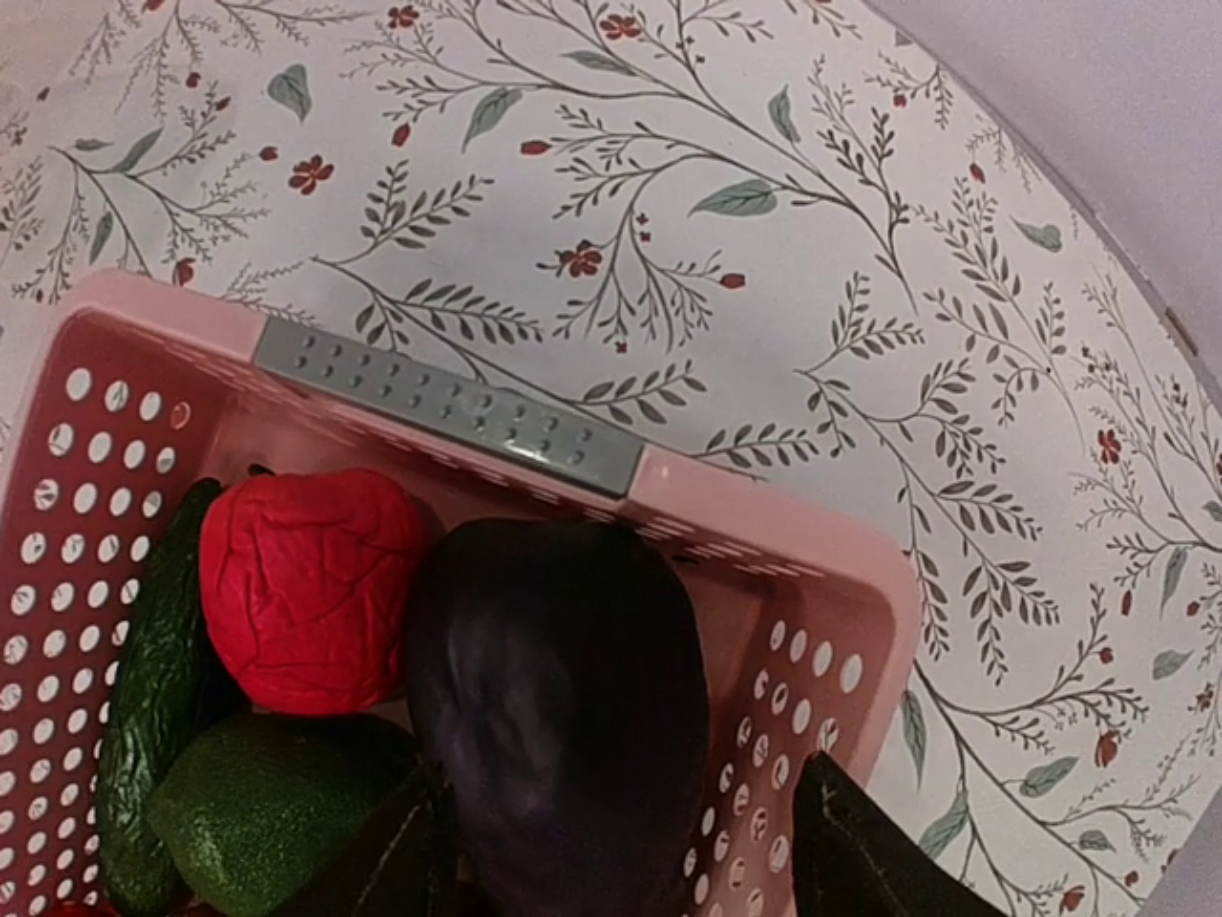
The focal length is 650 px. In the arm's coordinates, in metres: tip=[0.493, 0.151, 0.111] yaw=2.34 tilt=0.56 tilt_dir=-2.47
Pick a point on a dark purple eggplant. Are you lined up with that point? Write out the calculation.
Dark purple eggplant: at (558, 692)
Going straight down, the gripper lands at: (612, 730)
Error right in the image ≈ -0.011 m
Error up in the image ≈ 0.009 m
Image right, in the arm's axes = (cos(yaw), sin(yaw)) = (cos(2.34), sin(2.34)) = (-0.696, 0.718)
Image up, in the arm's axes = (-sin(yaw), cos(yaw)) = (-0.718, -0.696)
Move = error right × image right + error up × image up = -0.011 × (-0.696, 0.718) + 0.009 × (-0.718, -0.696) = (0.001, -0.014) m
Target = tip + move = (0.493, 0.151) + (0.001, -0.014) = (0.494, 0.137) m
Length of the move = √(0.001² + (-0.014)²) = 0.014 m
Lined up (within 0.02 m)? 0.014 < 0.02, so yes
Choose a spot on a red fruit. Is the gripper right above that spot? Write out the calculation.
Red fruit: at (308, 554)
Going straight down, the gripper lands at: (612, 730)
Error right in the image ≈ -0.066 m
Error up in the image ≈ 0.036 m
Image right, in the arm's axes = (cos(yaw), sin(yaw)) = (cos(2.34), sin(2.34)) = (-0.696, 0.718)
Image up, in the arm's axes = (-sin(yaw), cos(yaw)) = (-0.718, -0.696)
Move = error right × image right + error up × image up = -0.066 × (-0.696, 0.718) + 0.036 × (-0.718, -0.696) = (0.020, -0.072) m
Target = tip + move = (0.493, 0.151) + (0.020, -0.072) = (0.513, 0.079) m
Length of the move = √(0.020² + (-0.072)²) = 0.075 m
Lined up (within 0.02 m)? 0.075 ≥ 0.02, so no
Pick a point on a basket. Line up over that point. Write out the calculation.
Basket: at (167, 386)
Going straight down, the gripper lands at: (612, 730)
Error right in the image ≈ -0.120 m
Error up in the image ≈ 0.079 m
Image right, in the arm's axes = (cos(yaw), sin(yaw)) = (cos(2.34), sin(2.34)) = (-0.696, 0.718)
Image up, in the arm's axes = (-sin(yaw), cos(yaw)) = (-0.718, -0.696)
Move = error right × image right + error up × image up = -0.120 × (-0.696, 0.718) + 0.079 × (-0.718, -0.696) = (0.027, -0.141) m
Target = tip + move = (0.493, 0.151) + (0.027, -0.141) = (0.520, 0.010) m
Length of the move = √(0.027² + (-0.141)²) = 0.144 m
Already lined up (within 0.02 m)? 0.144 ≥ 0.02, so no
